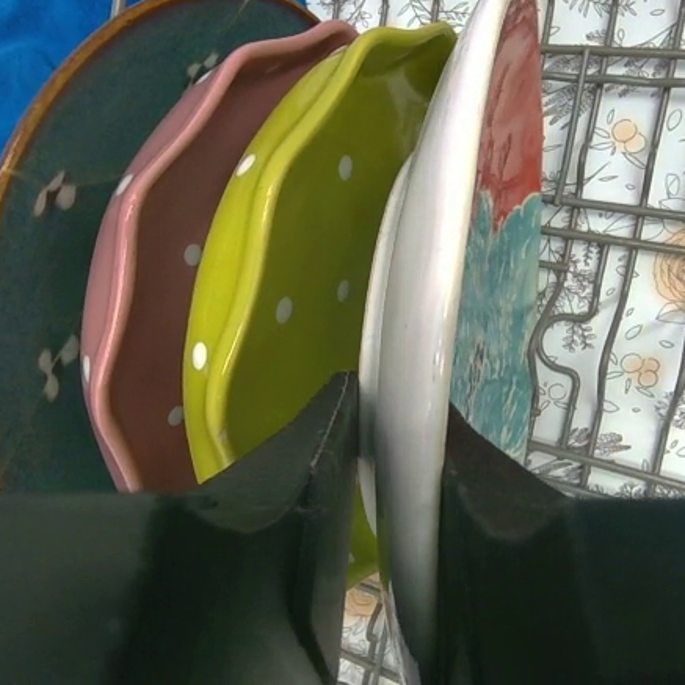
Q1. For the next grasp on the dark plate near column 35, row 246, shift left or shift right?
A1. left

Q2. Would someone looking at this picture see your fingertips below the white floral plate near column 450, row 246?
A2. yes

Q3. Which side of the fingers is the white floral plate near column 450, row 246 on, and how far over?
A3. 1.1 cm to the right

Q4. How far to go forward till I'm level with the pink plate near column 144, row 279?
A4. 1.9 cm

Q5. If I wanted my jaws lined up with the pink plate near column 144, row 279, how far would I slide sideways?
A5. 5.8 cm to the left

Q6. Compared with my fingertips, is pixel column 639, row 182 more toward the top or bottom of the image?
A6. top

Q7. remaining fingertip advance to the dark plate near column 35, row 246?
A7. 2.7 cm

